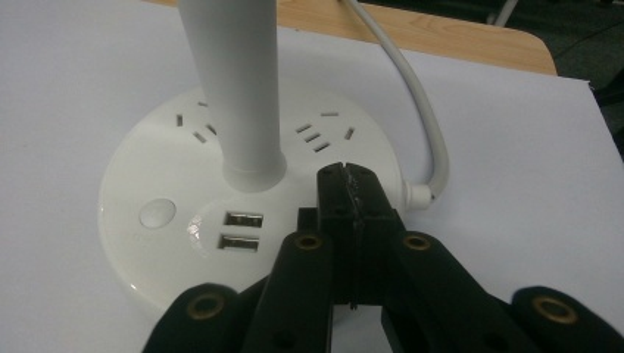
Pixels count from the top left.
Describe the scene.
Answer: A black gripper reaches over a round white base with a thick white post, power sockets, USB ports and a button. A white cable runs from the side of the base. It sits on a white surface, with a light wooden edge visible behind.
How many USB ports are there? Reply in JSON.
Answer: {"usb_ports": 2}
Camera distance of the round button at [158, 214] in centimetres? Leave out the unit.
Answer: 11.5
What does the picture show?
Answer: A black gripper is held over a round white base that has power sockets, USB ports and an upright post.
